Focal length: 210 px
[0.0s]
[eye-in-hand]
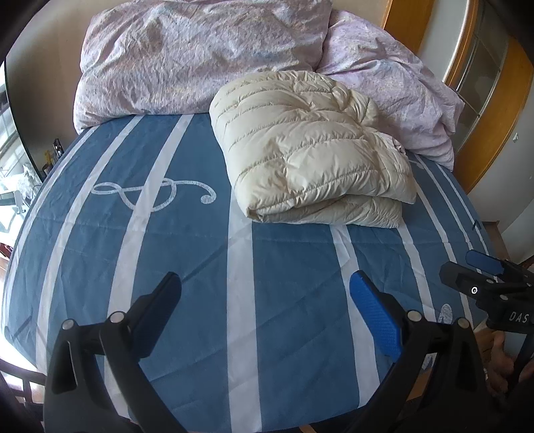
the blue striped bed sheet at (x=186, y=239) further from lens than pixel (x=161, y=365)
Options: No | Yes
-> Yes
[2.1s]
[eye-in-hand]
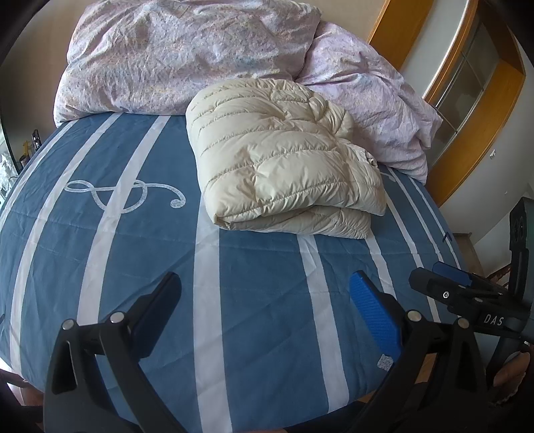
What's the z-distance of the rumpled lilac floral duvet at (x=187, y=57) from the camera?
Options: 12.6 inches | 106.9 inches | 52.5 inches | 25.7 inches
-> 12.6 inches
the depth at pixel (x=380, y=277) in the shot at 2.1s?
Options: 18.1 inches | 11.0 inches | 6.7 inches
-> 11.0 inches
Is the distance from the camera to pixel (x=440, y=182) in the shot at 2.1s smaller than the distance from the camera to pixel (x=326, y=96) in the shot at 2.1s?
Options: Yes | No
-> No
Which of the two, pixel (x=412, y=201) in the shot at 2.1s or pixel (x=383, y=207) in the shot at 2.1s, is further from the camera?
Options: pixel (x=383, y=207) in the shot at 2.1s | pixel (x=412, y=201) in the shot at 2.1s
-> pixel (x=412, y=201) in the shot at 2.1s
